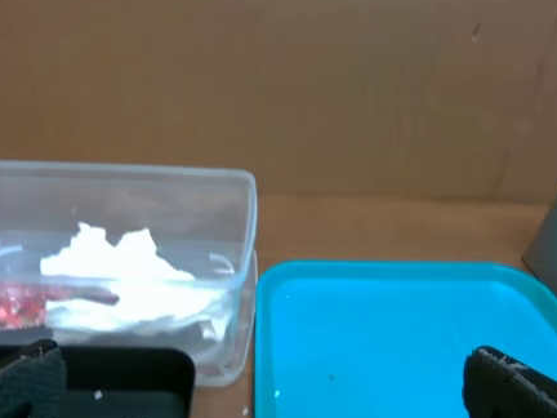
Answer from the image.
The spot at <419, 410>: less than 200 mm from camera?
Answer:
Nope
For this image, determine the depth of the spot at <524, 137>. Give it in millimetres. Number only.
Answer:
584
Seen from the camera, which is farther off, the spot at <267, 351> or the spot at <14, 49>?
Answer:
spot at <14, 49>
